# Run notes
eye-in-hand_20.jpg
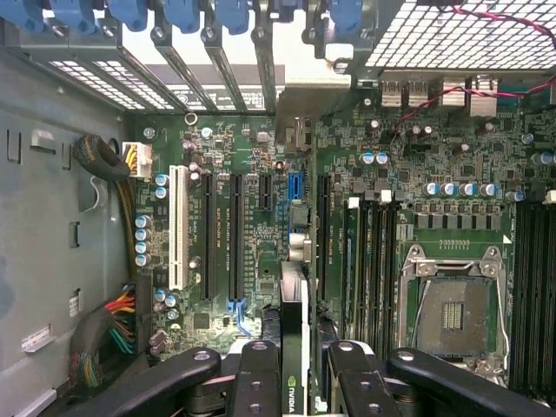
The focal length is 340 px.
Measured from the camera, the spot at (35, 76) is 15.7 centimetres away.
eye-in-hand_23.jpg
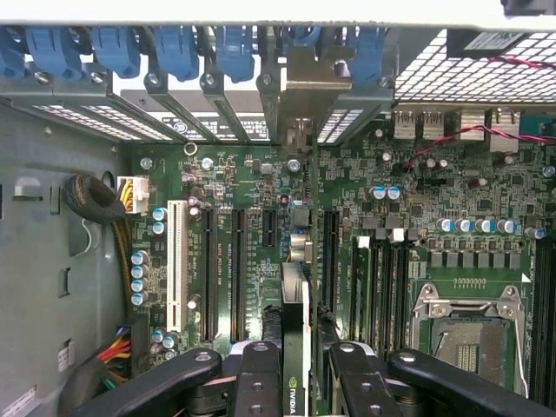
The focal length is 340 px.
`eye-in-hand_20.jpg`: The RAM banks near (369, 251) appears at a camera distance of 24.5 centimetres.
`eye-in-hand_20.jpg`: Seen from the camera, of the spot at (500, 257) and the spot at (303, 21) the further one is the spot at (500, 257).
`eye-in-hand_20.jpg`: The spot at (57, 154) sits 17.5 centimetres from the camera.
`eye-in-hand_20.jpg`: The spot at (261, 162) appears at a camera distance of 24.6 centimetres.
